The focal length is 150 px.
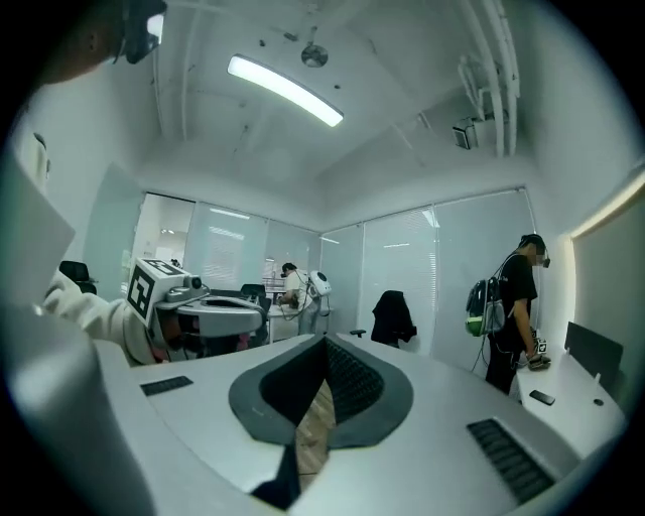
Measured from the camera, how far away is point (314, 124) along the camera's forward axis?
1940mm

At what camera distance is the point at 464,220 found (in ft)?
4.418

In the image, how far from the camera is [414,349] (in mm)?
1599

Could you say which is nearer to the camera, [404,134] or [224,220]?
[404,134]

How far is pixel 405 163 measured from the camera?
1.945 metres

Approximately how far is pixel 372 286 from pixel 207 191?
3230mm

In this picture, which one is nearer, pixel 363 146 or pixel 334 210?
pixel 363 146

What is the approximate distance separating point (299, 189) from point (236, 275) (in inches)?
87.64

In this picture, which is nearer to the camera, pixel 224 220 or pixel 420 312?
pixel 420 312

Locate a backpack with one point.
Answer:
[480, 307]

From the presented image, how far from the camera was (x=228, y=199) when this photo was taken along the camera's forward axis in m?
2.368

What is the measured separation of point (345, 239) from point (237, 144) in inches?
110.44

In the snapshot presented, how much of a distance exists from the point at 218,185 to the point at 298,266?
2.217 metres

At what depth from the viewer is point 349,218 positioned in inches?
111.17

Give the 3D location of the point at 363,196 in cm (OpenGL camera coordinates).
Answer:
(69.0, 118.8, -259.0)

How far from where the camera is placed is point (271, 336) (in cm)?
219.8

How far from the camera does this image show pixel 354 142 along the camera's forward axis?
7.359 ft

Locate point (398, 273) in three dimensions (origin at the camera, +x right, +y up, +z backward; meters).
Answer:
(0.997, -0.166, -1.948)
